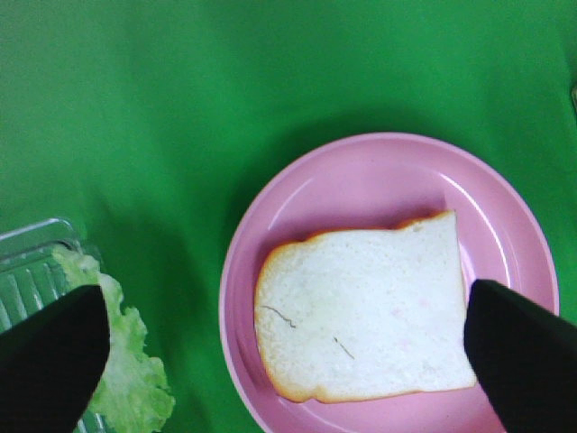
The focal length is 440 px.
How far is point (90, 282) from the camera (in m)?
0.210
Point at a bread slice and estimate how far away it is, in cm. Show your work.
Location: (361, 308)
Endpoints: (350, 230), (370, 398)
Size in pixels = sqrt((370 - 350)^2 + (398 - 230)^2) = 169 px
Physical size: about 10.2 cm
Distance = focal length * physical size / size in pixels = 440 * 10.2 / 169 = 26.6 cm
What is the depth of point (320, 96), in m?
0.293
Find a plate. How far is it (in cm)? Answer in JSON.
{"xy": [381, 179], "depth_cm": 29.0}
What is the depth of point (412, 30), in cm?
29.8
